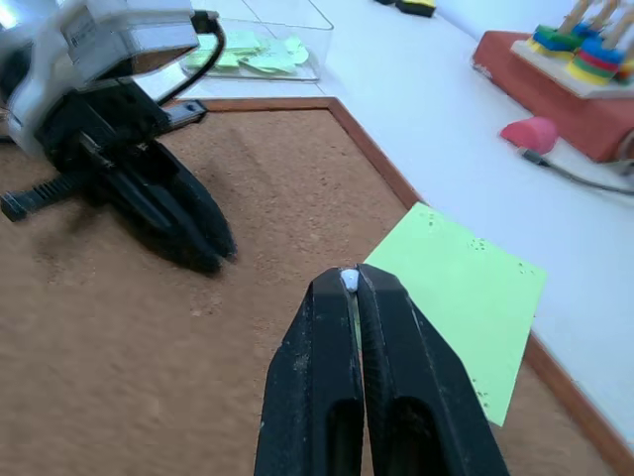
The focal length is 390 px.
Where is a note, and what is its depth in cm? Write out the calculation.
Location: (476, 293)
Endpoints: (411, 210), (522, 354)
Size in the image = √((522 - 411)² + (354 - 210)²) = 182 px
Real size ≈ 7.1 cm
Depth = focal length · real size / size in the image = 390 · 7.1 / 182 = 15.2 cm
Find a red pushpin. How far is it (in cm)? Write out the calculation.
Location: (536, 134)
Endpoints: (508, 125), (556, 139)
Size in the image = √((556 - 508)² + (139 - 125)²) = 50 px
Real size ≈ 5.3 cm
Depth = focal length · real size / size in the image = 390 · 5.3 / 50 = 41.3 cm
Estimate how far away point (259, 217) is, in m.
0.239
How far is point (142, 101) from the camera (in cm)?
19.4
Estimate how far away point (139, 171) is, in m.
0.192
